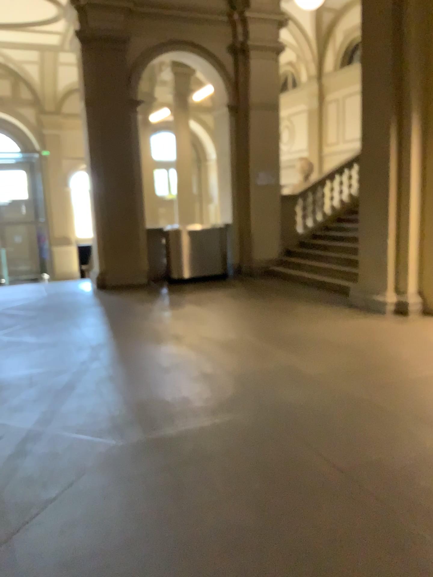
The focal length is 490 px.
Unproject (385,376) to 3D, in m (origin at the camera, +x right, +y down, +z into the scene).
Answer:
(1.34, 0.72, 3.94)

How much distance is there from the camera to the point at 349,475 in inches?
101

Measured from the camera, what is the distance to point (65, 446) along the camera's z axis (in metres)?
2.99

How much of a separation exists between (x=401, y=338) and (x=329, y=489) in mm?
2800

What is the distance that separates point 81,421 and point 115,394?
470 millimetres

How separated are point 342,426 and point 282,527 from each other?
1080mm

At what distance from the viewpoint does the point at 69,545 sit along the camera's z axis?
7.01ft

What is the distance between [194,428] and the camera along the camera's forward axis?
3188mm

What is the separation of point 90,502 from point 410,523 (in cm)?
151

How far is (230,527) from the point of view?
87.0 inches

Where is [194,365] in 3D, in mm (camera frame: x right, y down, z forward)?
(-208, 696, 4375)

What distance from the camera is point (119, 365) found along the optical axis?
14.5 feet

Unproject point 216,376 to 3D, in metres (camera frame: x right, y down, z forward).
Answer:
(-0.01, 0.75, 4.10)

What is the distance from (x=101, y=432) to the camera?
3.16 meters

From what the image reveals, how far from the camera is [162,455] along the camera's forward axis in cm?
285

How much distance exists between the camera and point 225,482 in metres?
2.56
